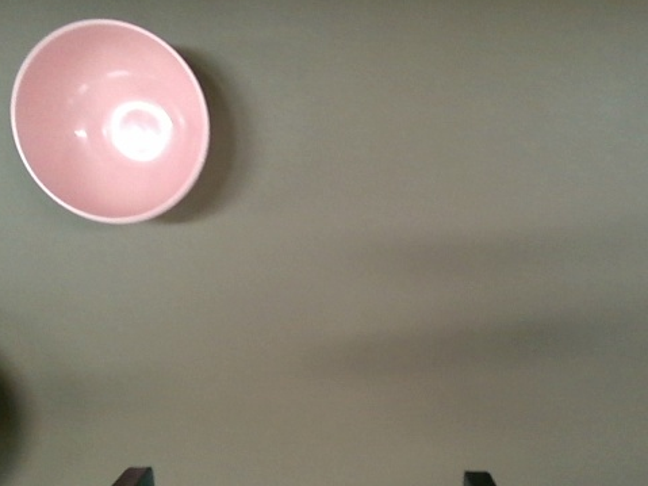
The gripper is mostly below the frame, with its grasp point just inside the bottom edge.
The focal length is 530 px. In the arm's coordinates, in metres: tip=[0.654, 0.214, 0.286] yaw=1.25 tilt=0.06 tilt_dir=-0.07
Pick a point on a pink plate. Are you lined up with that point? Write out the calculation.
Pink plate: pixel (108, 107)
Going straight down, the gripper lands at: (327, 305)
Gap right in the picture ≈ -0.164 m
Gap up in the picture ≈ 0.160 m
Picture right, in the arm's axes = (cos(yaw), sin(yaw)) = (cos(1.25), sin(1.25)) = (0.315, 0.949)
Picture up, in the arm's axes = (-sin(yaw), cos(yaw)) = (-0.949, 0.315)
Move = gap right × picture right + gap up × picture up = -0.164 × (0.315, 0.949) + 0.160 × (-0.949, 0.315) = (-0.204, -0.105) m
New position = tip + move = (0.654, 0.214) + (-0.204, -0.105) = (0.450, 0.109) m
Length of the move = √((-0.204)² + (-0.105)²) = 0.229 m
Lined up (within 0.02 m)? 0.229 ≥ 0.02, so no
